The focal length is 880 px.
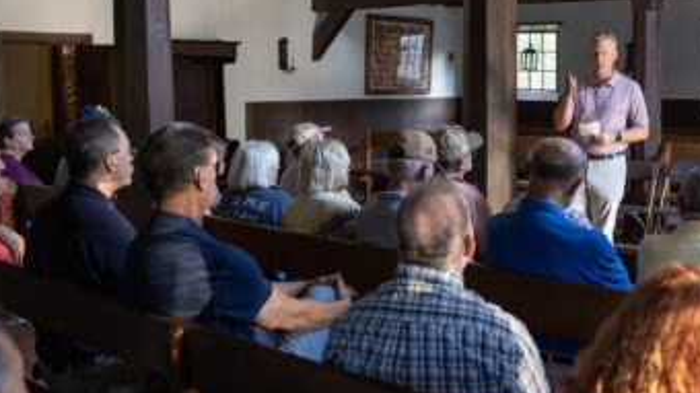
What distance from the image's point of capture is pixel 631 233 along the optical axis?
7.56m

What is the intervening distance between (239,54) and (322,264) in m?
8.56

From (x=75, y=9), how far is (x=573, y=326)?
8633 millimetres

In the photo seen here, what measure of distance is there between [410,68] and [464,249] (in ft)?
39.9

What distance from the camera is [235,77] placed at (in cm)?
1153

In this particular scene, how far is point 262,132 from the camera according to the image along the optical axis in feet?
39.1

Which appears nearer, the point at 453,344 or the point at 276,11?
the point at 453,344

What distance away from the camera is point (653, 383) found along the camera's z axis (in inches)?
56.0

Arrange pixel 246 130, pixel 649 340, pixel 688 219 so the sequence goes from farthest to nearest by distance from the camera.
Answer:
pixel 246 130
pixel 688 219
pixel 649 340

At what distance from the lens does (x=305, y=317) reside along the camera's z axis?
2.53 meters

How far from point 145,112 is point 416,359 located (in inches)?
126

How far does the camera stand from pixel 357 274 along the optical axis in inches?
129

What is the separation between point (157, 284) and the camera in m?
2.36

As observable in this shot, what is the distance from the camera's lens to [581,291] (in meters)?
2.54

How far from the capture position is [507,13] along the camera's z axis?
189 inches

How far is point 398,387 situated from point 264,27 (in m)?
10.5

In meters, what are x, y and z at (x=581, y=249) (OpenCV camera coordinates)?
(0.73, 0.17, 2.73)

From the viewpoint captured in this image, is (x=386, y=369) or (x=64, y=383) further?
(x=64, y=383)

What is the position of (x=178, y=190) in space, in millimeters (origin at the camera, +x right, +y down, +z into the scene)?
(-469, -19, 2480)

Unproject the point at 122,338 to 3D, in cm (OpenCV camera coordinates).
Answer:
(-60, 37, 244)

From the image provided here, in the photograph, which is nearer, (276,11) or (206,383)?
(206,383)

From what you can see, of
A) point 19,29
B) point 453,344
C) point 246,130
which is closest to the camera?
point 453,344

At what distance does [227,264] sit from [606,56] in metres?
3.38
